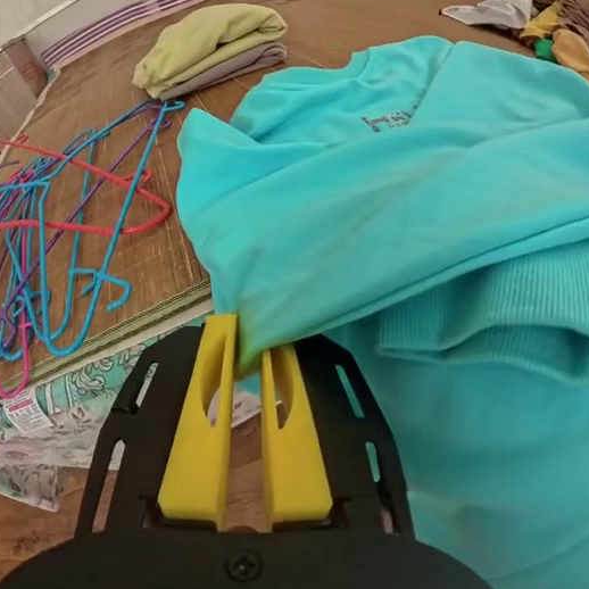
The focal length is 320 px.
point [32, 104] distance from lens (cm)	107.9
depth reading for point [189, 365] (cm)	9.0
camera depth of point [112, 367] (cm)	23.9
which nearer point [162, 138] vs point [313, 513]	point [313, 513]
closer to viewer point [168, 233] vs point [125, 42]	point [168, 233]
